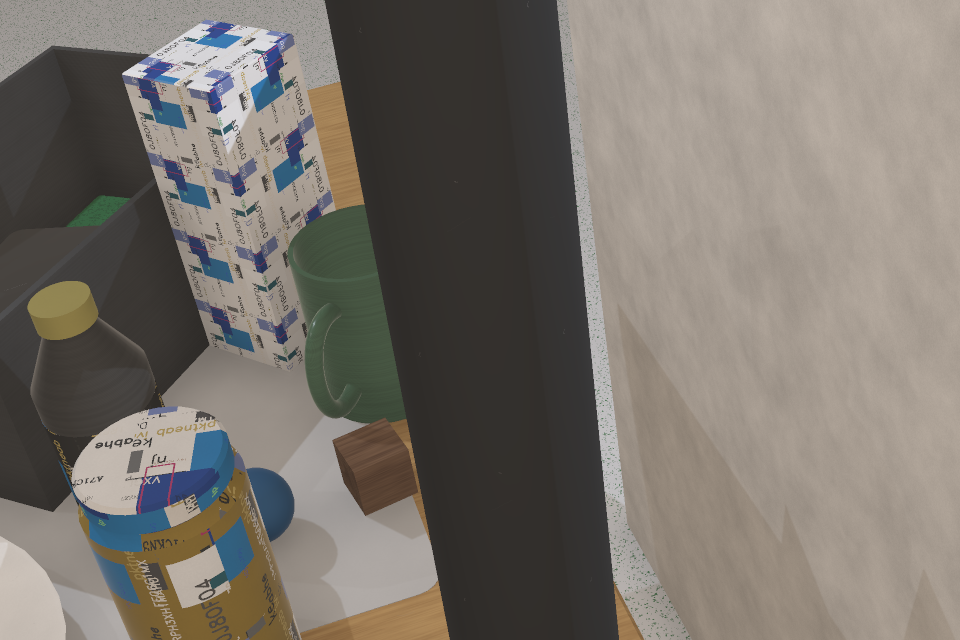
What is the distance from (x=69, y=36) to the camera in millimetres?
2904

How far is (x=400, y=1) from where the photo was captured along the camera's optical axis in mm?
238

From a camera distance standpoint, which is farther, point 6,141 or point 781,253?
point 6,141

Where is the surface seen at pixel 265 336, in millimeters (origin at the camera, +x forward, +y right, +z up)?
(848, -129, -10)

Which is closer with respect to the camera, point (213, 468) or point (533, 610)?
point (533, 610)

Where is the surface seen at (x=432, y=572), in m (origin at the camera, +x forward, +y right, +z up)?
(0.706, -0.024, -0.126)

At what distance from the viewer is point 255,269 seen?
0.81 meters

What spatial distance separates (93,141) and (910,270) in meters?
0.61

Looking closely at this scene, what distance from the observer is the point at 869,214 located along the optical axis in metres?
0.75

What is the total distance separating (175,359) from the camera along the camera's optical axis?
0.86m

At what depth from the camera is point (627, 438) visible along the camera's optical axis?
144.5 cm

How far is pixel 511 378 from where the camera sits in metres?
0.28

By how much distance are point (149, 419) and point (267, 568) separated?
0.274ft

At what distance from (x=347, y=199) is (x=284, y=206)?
0.20 m

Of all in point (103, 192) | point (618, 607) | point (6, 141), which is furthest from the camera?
point (103, 192)

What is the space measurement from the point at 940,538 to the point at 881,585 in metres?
0.11

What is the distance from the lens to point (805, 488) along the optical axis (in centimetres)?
96.8
